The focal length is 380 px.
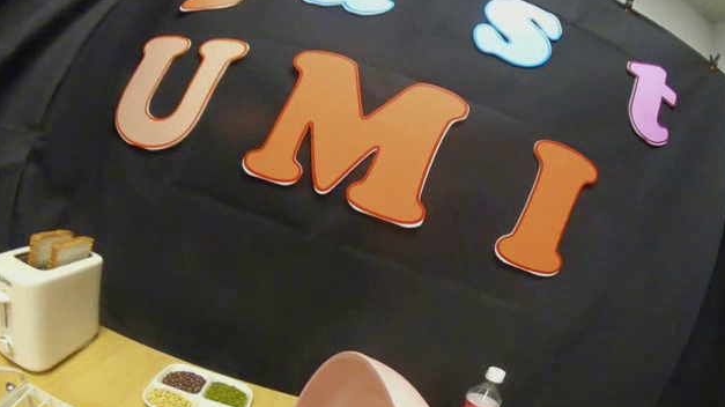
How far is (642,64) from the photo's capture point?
717 millimetres

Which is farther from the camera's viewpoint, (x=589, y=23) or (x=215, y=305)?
(x=589, y=23)

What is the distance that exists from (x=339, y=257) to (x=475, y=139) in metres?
0.35

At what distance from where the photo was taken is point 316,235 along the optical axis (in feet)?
2.19

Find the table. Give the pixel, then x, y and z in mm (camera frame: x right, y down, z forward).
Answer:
[117,377], at (-404, 272, 441)

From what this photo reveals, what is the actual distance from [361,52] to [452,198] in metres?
0.38

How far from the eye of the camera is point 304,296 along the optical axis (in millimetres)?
656

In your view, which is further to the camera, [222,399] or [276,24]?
[276,24]

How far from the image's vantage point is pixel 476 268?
2.156 ft

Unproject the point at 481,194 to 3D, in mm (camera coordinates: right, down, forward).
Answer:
(216, -23, 674)

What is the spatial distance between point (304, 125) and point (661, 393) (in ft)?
3.48

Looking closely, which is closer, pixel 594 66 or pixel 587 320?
pixel 587 320

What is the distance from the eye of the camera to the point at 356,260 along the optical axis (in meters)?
0.66

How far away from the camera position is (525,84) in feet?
2.30

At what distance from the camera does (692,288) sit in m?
0.63

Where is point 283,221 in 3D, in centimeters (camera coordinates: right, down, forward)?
(-14.1, 3.3, 67.2)

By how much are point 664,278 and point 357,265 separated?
0.69m

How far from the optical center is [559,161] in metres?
0.68
